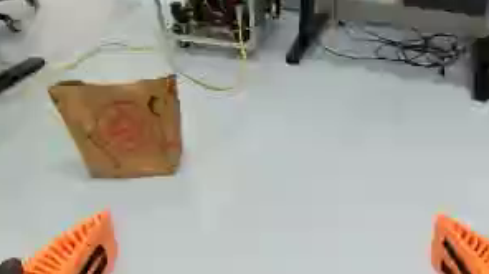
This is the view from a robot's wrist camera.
how wide is the brown paper bag at pixel (124, 126), more than 0.77 meters? (yes/no)
No

What distance separates the brown paper bag at pixel (124, 126) from the camera? Tell me briefly.
The depth of the brown paper bag at pixel (124, 126) is 1.29 meters.

